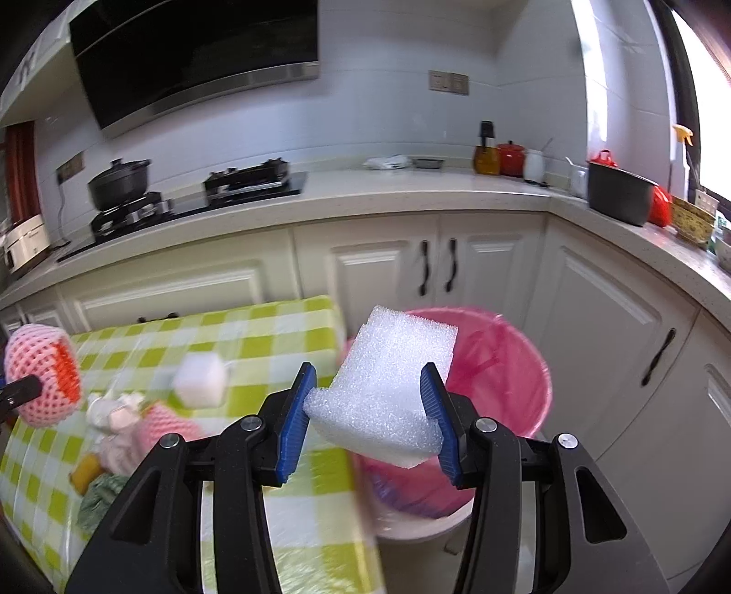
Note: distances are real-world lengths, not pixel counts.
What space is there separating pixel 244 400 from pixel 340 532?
0.714 feet

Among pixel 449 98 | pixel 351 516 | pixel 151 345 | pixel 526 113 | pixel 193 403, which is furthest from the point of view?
pixel 449 98

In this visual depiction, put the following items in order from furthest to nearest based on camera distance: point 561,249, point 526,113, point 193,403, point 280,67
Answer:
point 526,113 → point 280,67 → point 561,249 → point 193,403

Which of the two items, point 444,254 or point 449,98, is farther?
point 449,98

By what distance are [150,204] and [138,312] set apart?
15.27 inches

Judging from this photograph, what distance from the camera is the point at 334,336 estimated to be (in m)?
0.463

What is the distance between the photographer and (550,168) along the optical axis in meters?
0.716

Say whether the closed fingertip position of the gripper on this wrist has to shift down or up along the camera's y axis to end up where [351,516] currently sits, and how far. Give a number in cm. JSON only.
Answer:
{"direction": "down", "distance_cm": 17.1}

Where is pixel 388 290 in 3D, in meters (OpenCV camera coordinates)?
(0.045, -0.027, 0.610)

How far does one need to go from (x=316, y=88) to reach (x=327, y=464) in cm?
109.2

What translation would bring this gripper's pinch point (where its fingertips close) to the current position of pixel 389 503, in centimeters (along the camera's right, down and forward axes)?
(2.2, 17.3, 11.1)

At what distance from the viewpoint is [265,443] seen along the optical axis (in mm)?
70

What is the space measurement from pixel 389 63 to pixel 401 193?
757 mm

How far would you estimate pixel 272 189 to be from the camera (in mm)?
591

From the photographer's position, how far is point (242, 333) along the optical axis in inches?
18.55

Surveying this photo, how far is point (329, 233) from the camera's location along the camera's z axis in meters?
0.521

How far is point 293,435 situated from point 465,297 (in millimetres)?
636

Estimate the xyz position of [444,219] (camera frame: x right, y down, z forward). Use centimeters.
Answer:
(15.7, -17.0, 54.3)

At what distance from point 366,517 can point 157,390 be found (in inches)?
14.31

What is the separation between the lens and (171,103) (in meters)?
0.631

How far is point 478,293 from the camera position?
0.658 metres

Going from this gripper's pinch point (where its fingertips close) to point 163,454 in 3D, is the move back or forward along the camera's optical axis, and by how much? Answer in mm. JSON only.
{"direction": "back", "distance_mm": 75}

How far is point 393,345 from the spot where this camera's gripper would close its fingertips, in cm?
3.0

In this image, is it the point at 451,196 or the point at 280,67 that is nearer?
the point at 451,196

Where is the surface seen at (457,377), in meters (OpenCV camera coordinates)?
(0.144, 0.120, 0.424)

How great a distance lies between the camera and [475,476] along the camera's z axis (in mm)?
62
